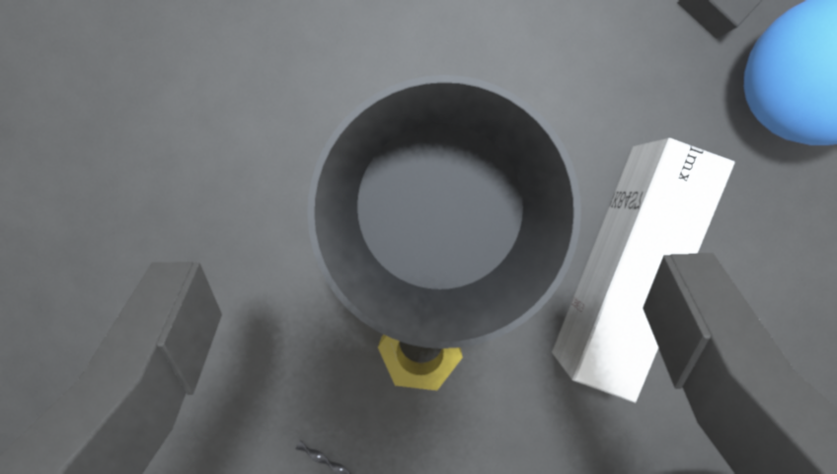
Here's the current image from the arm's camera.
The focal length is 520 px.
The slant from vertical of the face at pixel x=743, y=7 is 90 deg.
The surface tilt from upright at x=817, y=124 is 26 deg.
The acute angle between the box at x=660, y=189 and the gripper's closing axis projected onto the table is 69 deg.
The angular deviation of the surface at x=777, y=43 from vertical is 14 deg.
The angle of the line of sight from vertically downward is 5 deg.
